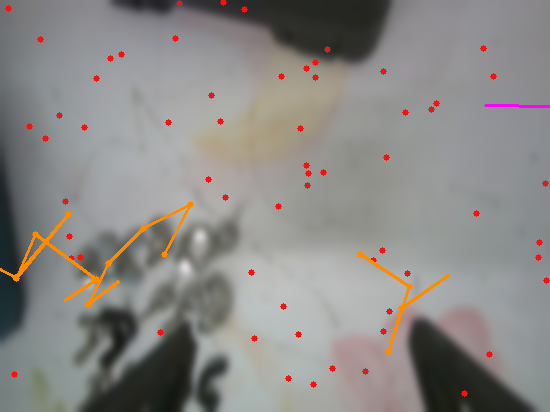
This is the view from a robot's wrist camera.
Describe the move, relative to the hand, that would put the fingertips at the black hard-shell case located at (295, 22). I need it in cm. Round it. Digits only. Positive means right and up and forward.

0, 11, 10

